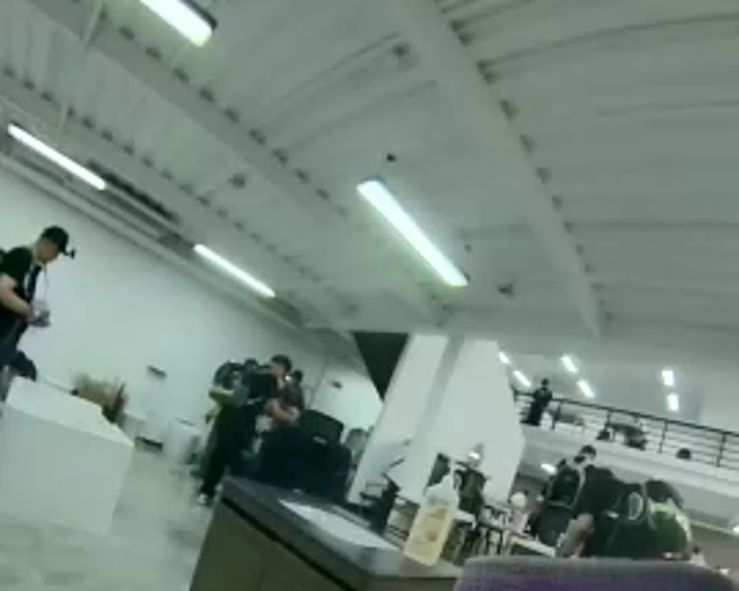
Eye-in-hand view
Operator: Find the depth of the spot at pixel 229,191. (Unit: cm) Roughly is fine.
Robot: 431 cm
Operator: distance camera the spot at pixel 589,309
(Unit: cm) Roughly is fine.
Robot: 310 cm
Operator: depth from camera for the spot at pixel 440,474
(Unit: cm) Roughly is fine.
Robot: 421 cm
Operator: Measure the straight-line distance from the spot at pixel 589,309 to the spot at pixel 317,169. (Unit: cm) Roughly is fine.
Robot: 240 cm
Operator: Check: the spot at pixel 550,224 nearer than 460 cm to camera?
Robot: yes
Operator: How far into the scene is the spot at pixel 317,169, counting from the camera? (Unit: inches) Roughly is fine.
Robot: 135 in
